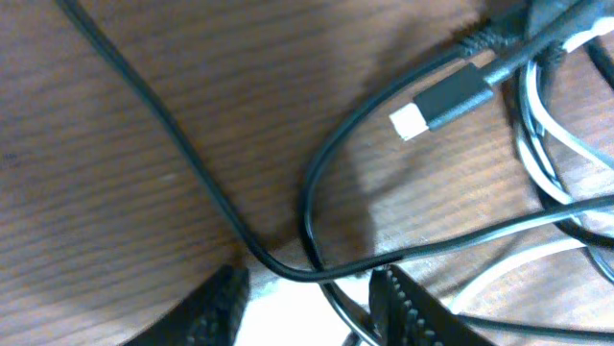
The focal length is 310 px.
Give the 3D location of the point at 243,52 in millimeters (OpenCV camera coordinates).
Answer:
(-18, -33, 84)

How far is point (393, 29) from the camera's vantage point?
0.293ft

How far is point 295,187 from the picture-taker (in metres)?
0.094

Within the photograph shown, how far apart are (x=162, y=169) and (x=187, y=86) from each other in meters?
0.024

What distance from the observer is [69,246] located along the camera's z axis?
0.086m

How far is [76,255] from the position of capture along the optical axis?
3.41 inches

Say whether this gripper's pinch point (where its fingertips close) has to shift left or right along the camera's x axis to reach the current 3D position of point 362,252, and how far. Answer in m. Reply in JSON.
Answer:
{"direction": "right", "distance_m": 0.018}

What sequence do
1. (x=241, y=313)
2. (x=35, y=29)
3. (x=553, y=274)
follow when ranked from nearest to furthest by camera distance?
(x=35, y=29), (x=241, y=313), (x=553, y=274)

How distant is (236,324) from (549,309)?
0.393 feet

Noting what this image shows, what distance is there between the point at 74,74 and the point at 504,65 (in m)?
0.113

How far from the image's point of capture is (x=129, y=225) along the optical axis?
0.287 feet

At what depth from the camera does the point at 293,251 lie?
98 millimetres

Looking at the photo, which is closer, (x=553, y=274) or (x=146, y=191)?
(x=146, y=191)

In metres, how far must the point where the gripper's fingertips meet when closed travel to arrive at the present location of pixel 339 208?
0.025

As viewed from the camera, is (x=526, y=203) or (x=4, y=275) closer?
(x=4, y=275)

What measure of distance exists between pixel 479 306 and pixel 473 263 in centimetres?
1.8

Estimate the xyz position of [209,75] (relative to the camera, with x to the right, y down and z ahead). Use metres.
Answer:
(-0.027, -0.026, 0.083)

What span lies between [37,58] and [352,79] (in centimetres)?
8.1

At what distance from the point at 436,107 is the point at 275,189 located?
0.051m

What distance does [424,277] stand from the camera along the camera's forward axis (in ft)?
0.354

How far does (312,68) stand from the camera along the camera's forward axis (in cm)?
8.8

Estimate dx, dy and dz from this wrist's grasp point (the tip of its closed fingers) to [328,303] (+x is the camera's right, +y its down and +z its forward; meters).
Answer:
(0.007, 0.009, 0.008)

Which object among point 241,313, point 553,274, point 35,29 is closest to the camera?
point 35,29

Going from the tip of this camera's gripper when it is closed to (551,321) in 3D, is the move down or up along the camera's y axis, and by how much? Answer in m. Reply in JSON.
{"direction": "down", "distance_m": 0.025}

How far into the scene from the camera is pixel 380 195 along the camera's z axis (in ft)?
0.324

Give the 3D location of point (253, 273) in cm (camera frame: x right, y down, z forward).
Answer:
(-1.7, 3.1, 9.7)
